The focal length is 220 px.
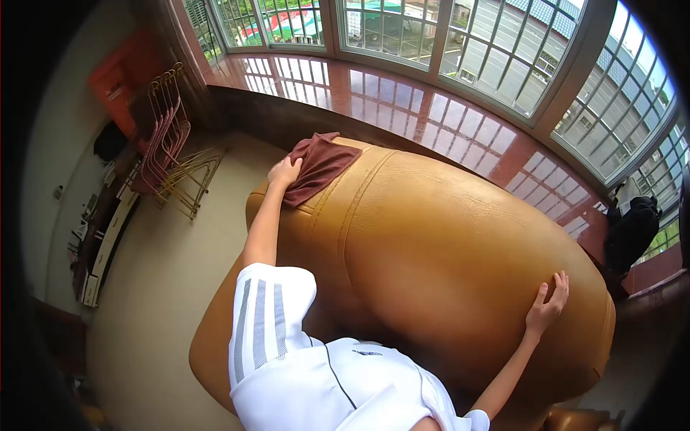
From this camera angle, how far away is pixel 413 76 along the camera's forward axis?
3.635ft

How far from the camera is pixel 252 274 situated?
0.237 meters

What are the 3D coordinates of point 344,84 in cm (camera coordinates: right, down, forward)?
(-11.4, -102.2, 147.3)

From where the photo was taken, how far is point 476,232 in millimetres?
344

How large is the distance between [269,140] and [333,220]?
1456 millimetres

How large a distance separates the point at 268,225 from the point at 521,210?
47.2 cm

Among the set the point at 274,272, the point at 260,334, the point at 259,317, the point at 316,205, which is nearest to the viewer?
the point at 260,334

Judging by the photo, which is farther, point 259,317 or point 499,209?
point 499,209

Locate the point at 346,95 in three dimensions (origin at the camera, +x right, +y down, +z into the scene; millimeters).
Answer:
(-101, -992, 1600)

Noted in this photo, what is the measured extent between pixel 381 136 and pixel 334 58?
2.672ft

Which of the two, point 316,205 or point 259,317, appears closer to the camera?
point 259,317

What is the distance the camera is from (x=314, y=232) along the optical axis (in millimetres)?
426

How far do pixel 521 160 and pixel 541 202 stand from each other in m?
0.726

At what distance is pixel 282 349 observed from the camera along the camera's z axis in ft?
0.482

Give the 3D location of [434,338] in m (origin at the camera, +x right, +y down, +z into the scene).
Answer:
(0.150, 0.240, 0.378)

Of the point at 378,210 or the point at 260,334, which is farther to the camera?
the point at 378,210

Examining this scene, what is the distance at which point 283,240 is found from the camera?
1.503 feet

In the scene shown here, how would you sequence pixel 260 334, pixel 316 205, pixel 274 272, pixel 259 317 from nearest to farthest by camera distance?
pixel 260 334, pixel 259 317, pixel 274 272, pixel 316 205

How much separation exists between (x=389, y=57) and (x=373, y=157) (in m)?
1.044

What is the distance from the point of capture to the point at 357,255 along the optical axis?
409 millimetres

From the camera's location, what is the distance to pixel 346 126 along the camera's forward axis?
1050 millimetres

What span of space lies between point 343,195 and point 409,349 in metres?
0.370

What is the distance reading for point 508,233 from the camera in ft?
1.097
